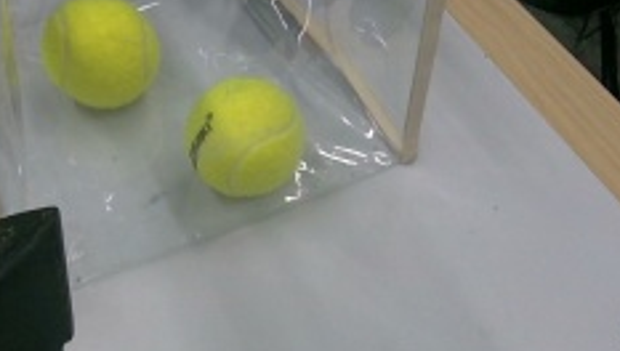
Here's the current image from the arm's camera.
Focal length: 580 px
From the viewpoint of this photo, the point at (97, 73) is 31.7 cm away.
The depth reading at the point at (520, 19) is 51.5 cm.
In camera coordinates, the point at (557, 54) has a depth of 49.5 cm.
